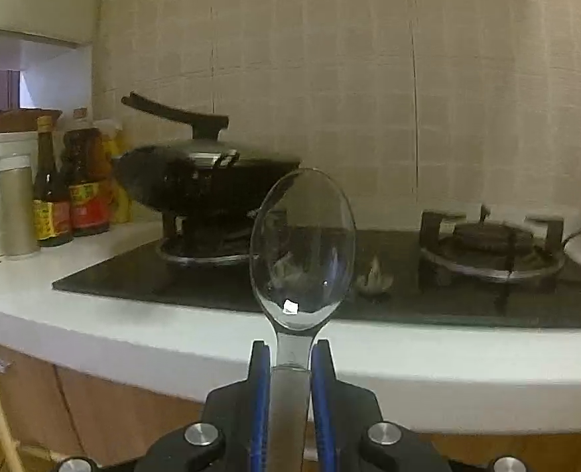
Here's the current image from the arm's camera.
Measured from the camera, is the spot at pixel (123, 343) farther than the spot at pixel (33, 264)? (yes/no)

No.

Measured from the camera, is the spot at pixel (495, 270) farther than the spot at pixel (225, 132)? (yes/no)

No.

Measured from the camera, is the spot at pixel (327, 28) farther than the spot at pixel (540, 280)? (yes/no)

Yes.

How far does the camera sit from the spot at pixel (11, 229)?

0.650 meters.

